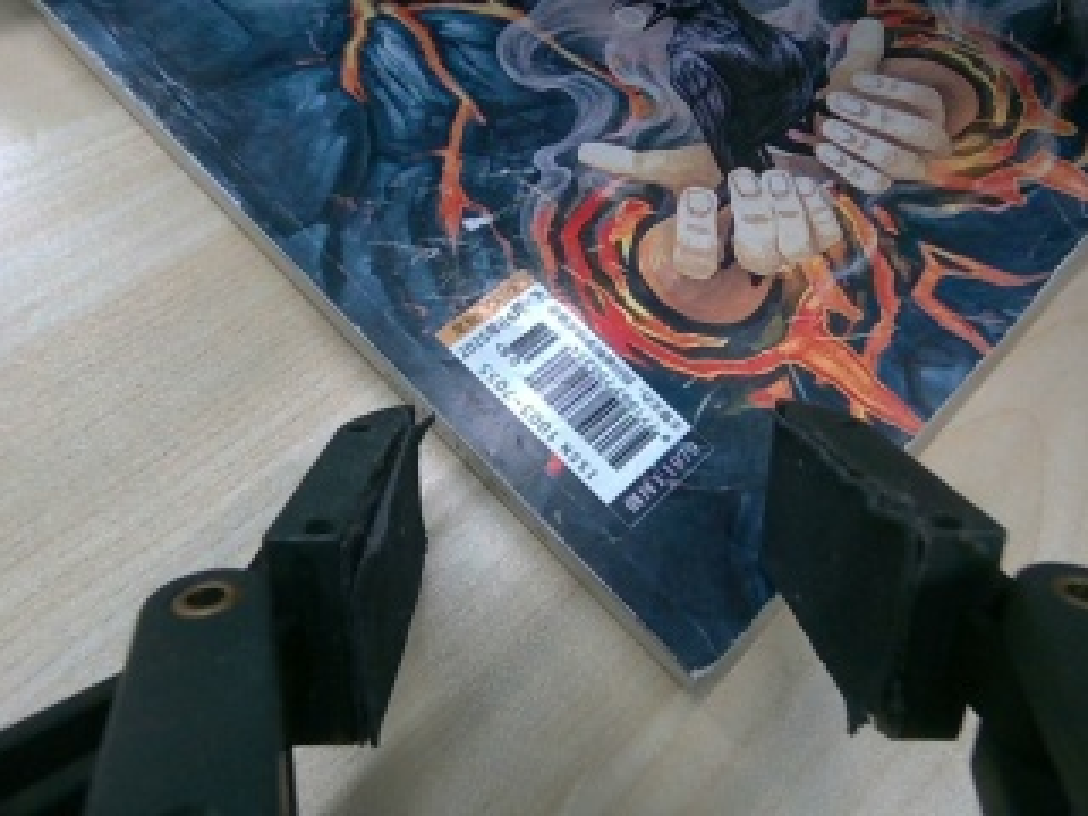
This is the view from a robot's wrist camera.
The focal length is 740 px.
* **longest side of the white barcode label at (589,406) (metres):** 0.041
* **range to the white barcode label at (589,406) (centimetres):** 12.2
